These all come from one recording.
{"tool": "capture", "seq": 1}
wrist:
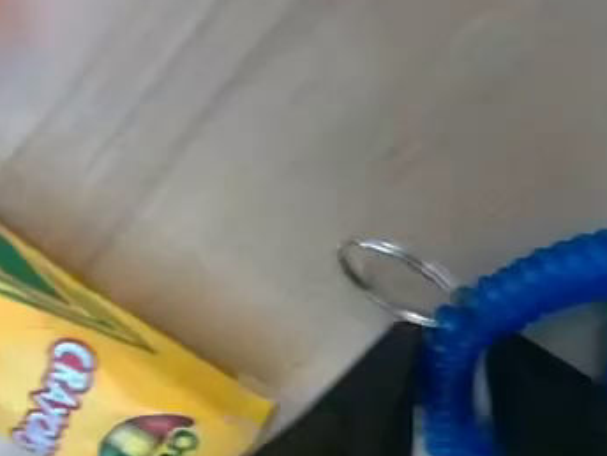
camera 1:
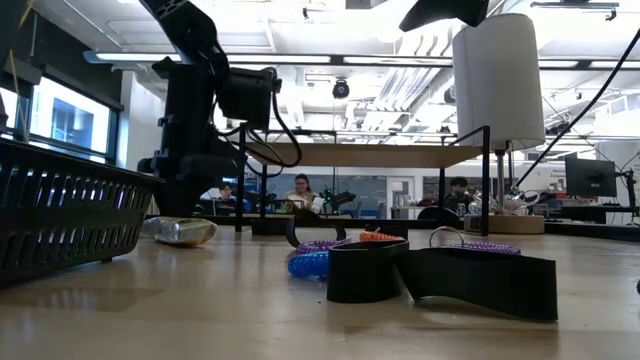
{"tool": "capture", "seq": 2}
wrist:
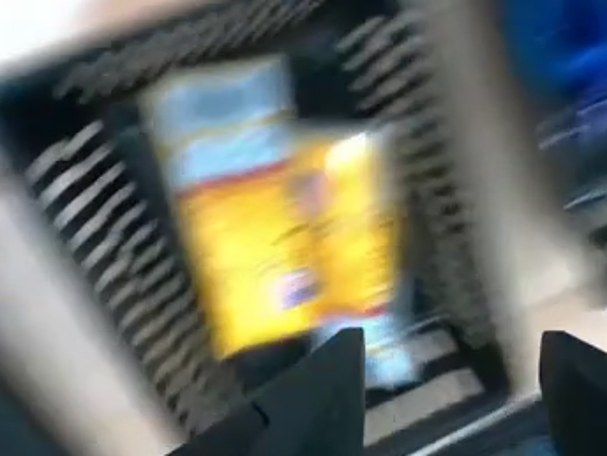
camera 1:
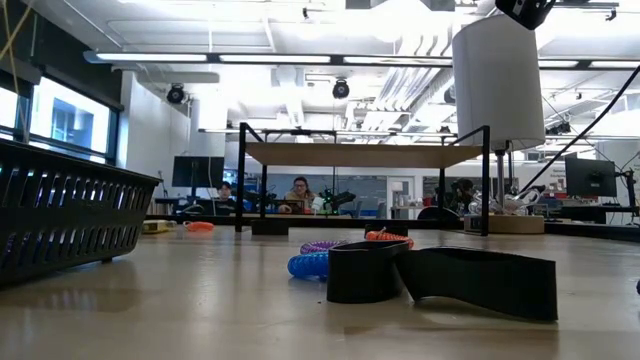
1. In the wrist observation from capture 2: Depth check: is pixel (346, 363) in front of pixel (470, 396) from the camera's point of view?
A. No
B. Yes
B
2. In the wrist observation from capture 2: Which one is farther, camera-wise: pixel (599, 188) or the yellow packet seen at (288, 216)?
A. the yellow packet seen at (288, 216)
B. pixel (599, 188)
B
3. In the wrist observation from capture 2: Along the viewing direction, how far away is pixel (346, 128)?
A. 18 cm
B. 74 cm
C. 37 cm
A
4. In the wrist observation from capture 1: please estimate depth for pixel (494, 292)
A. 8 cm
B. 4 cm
A
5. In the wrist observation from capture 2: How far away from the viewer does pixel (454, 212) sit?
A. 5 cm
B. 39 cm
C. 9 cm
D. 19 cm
D
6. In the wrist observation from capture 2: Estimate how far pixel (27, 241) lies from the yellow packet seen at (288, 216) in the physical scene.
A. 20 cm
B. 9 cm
B
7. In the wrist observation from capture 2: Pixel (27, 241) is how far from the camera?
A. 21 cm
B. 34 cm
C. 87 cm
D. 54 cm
A
